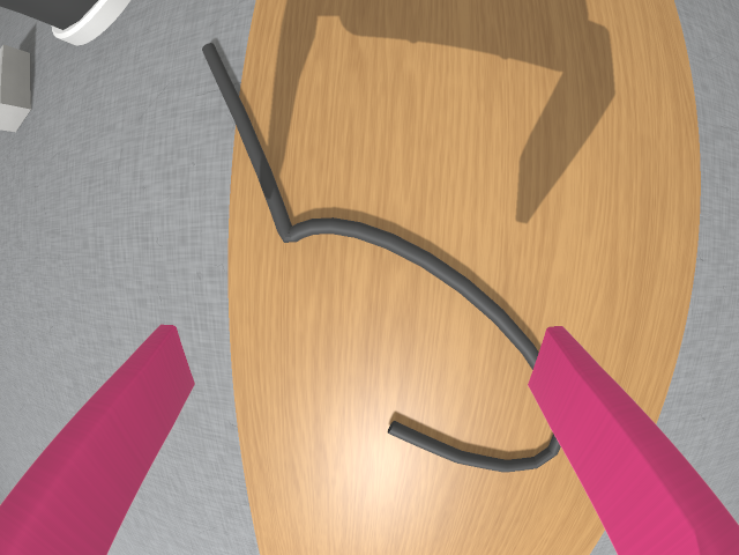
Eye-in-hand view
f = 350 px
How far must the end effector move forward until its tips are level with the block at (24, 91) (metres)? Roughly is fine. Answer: 0.14 metres ahead.
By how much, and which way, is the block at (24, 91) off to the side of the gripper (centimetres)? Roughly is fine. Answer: 27 centimetres to the left or so.
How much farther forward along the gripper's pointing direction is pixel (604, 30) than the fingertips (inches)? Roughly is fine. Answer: 3 inches more.
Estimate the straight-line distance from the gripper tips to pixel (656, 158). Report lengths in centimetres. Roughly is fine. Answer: It measures 17 centimetres.
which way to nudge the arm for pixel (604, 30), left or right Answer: Right for pixel (604, 30).
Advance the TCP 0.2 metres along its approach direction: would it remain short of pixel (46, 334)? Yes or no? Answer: No.
